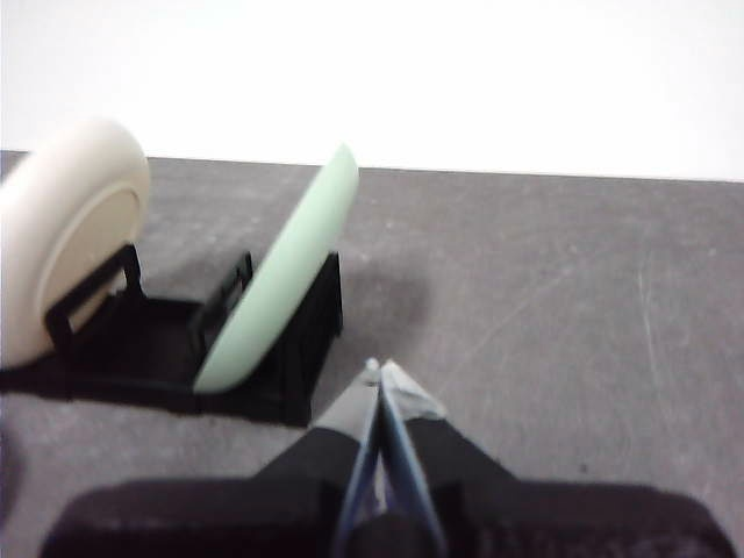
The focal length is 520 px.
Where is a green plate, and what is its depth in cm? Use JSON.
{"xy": [285, 273], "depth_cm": 27.5}
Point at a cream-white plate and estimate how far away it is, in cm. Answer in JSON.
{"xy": [70, 222], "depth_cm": 32.8}
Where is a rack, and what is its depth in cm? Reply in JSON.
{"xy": [280, 372], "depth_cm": 34.4}
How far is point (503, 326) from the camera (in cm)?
45.8
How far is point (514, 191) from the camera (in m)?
0.709
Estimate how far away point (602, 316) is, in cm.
46.8
